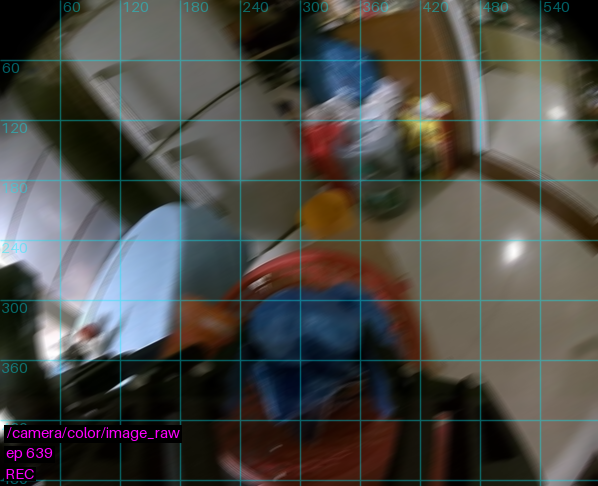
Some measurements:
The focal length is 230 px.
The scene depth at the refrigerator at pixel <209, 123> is 26.6 inches.
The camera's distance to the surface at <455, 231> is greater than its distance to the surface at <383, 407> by 26.6 inches.
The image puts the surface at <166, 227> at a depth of 15.6 inches.
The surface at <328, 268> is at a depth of 9.7 inches.
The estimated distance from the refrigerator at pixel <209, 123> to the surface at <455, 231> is 39.4 inches.
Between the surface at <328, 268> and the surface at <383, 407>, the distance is 7.4 inches.
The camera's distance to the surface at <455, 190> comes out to 32.5 inches.
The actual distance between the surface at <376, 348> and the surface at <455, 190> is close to 41.3 inches.
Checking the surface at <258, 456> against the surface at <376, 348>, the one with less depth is the surface at <376, 348>.
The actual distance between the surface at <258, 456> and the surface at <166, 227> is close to 16.3 inches.
